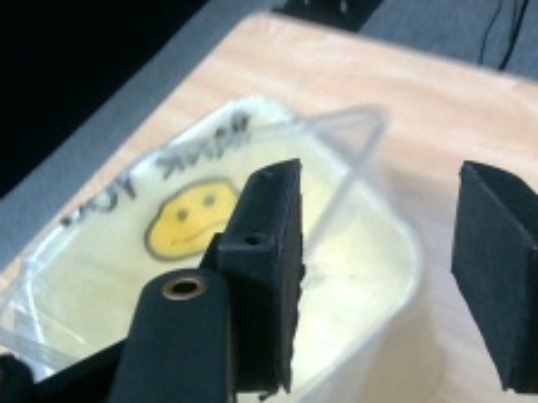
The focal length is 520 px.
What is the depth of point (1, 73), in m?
1.153
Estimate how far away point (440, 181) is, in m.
0.392
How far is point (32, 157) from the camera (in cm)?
129.9
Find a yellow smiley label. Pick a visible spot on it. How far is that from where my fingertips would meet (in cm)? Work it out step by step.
Where the fingertips would meet: at (369, 212), depth ≈ 11.2 cm
Yellow smiley label: at (193, 217), depth ≈ 31.7 cm
Ahead = object depth − fingertip depth = 31.7 − 11.2 = 20.5 cm
Right of the fingertips ≈ -9.0 cm
Down from the fingertips ≈ 1.5 cm
Distance = √(ahead² + right² + down²) = √(20.5² + (-9.0)² + 1.5²) = 22.4 cm
